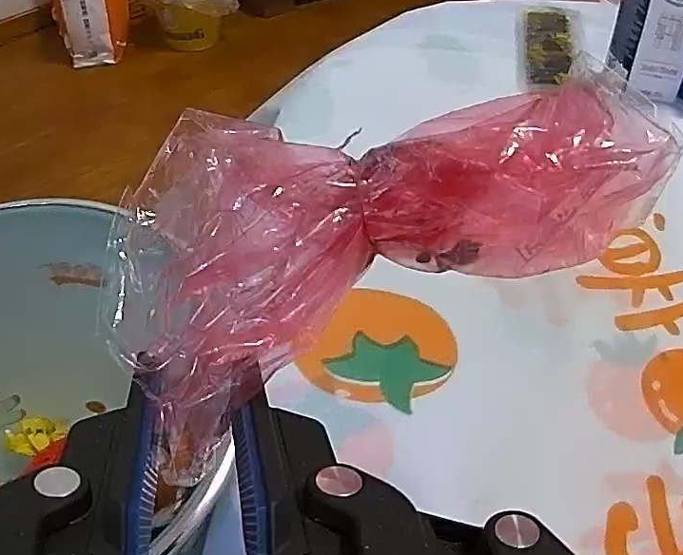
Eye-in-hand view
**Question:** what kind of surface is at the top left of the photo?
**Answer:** it's a brown, wooden-looking surface.

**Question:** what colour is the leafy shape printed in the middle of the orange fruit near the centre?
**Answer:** the leafy shape is green.

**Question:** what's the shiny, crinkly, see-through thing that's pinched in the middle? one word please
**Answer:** wrapper

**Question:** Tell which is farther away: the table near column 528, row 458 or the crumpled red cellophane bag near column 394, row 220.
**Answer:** The table is the farther one.

